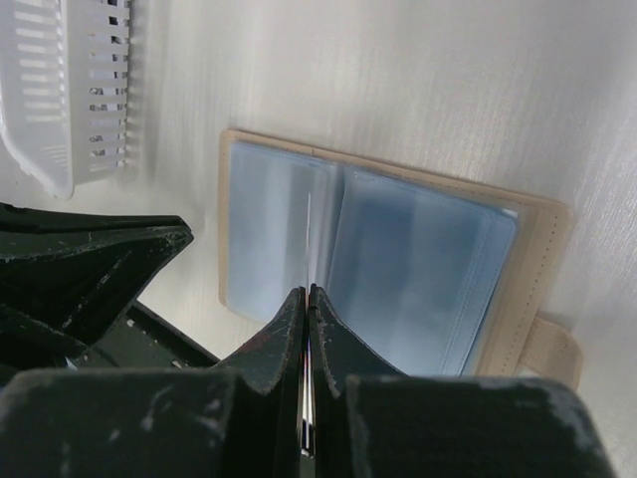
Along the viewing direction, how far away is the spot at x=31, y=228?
about 6.8 in
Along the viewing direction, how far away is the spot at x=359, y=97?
about 6.1 in
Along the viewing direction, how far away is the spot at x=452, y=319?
about 5.9 in
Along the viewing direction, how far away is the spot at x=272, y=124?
about 7.3 in
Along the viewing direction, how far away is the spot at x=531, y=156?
about 4.9 in
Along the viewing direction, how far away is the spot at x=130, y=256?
about 8.0 in
